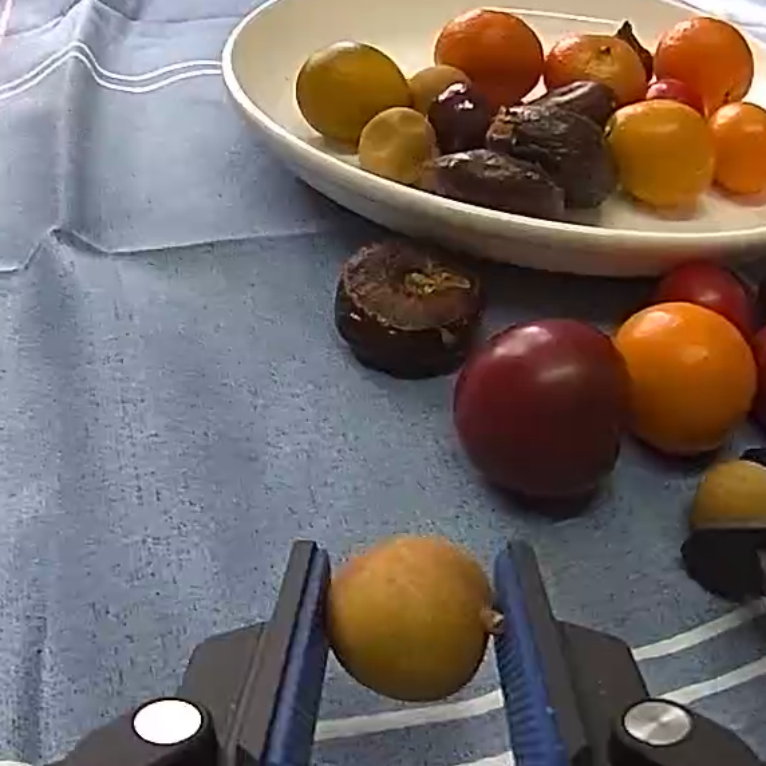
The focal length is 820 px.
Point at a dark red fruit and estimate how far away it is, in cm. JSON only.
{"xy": [540, 395], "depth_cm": 17.4}
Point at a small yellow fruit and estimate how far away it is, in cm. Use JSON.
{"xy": [414, 619], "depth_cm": 11.0}
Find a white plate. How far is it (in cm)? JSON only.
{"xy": [399, 8], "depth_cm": 37.7}
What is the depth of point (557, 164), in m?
0.247
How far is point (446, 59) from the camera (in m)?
0.309
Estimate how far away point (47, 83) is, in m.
0.324
